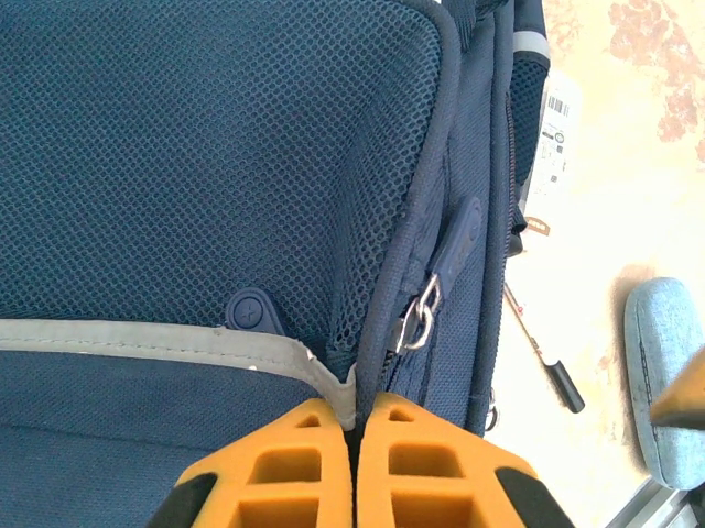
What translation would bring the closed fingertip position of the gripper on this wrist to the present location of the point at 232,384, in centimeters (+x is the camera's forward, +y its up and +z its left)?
(1.9, 0.2, 3.1)

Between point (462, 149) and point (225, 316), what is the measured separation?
0.250ft

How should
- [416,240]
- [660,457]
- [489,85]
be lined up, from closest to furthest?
[416,240]
[489,85]
[660,457]

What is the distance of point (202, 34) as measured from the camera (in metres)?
0.122

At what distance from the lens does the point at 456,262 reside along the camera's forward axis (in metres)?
0.104

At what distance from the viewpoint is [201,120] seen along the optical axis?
11.9 centimetres

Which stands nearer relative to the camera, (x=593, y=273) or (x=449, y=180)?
(x=449, y=180)

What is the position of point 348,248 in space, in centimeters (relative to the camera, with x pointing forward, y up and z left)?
(9.6, 0.3, 0.0)

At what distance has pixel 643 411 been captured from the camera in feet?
1.060

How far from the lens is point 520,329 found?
0.301 meters

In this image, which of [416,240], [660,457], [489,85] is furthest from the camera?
[660,457]

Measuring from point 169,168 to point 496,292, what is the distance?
3.89 inches

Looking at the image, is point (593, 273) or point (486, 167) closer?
point (486, 167)

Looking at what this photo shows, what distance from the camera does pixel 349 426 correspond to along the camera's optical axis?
77mm

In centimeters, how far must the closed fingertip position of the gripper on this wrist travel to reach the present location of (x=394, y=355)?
1.6

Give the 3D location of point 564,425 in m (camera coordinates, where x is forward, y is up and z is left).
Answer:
(0.312, -0.120, -0.159)

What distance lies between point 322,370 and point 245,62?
0.087 metres

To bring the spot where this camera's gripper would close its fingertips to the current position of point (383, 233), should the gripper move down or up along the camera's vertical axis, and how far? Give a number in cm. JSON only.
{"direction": "up", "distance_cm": 4.0}

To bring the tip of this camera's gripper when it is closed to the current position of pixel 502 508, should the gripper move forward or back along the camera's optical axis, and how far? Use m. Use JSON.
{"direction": "back", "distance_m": 0.040}

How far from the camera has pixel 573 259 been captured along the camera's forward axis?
1.055ft

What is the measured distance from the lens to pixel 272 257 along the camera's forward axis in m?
0.112

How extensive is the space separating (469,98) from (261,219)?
2.62 inches

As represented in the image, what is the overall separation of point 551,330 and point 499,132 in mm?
227

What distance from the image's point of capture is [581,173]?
0.328 meters

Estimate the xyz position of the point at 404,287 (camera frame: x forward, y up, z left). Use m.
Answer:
(0.092, -0.006, -0.012)

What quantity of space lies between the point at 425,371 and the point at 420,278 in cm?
2.6
